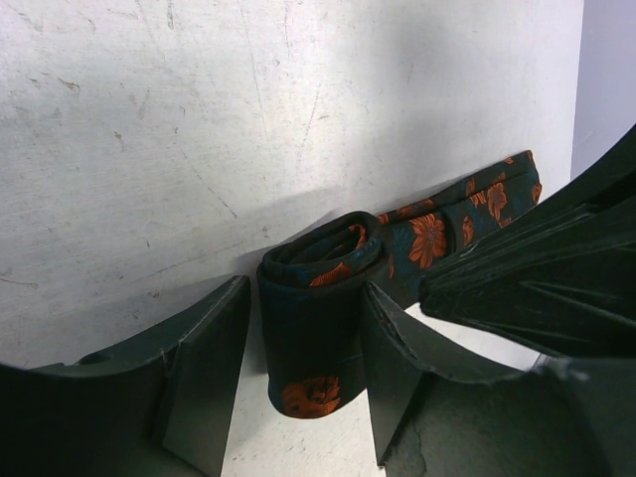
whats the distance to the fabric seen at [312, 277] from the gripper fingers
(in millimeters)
The fabric seen at [312, 277] is 18 mm away.
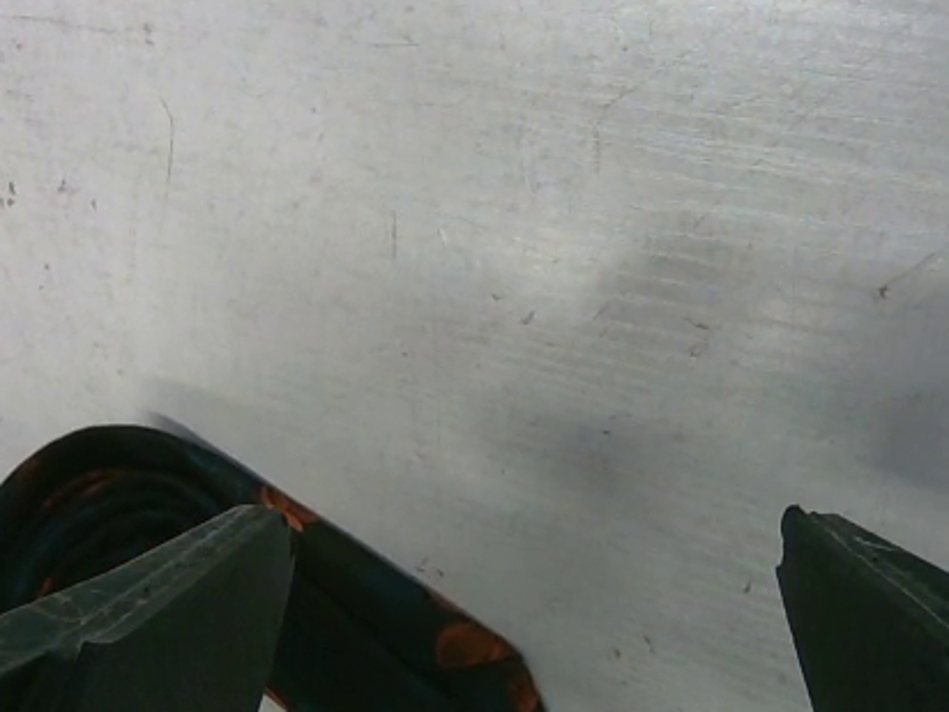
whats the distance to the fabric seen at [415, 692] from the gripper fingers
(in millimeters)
The fabric seen at [415, 692] is 109 mm away.
